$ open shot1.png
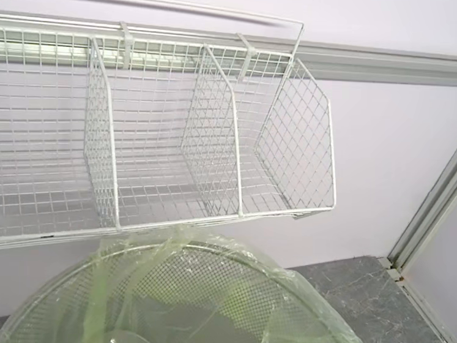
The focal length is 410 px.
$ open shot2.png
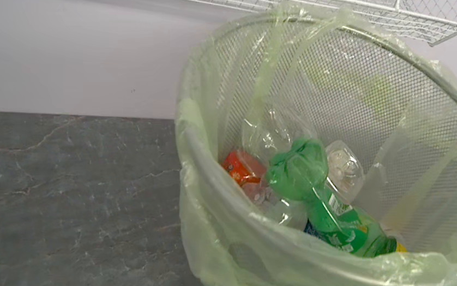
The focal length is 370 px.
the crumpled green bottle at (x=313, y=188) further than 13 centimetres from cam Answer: yes
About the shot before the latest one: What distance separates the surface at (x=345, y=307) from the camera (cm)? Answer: 73.1
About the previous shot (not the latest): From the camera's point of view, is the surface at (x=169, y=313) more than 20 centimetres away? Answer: yes
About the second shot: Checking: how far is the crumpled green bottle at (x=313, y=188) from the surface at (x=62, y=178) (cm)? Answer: 37.3
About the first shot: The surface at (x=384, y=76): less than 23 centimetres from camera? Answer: no
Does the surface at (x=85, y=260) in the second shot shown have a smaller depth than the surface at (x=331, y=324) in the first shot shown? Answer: no
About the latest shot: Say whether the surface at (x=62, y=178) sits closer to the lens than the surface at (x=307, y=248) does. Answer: no
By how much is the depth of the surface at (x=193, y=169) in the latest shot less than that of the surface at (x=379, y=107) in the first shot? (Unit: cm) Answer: 38.3
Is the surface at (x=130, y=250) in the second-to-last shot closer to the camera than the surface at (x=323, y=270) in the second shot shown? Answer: no
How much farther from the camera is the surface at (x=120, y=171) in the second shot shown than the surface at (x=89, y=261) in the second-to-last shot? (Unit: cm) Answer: 24.5
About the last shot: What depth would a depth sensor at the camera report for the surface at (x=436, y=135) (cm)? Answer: 32.6
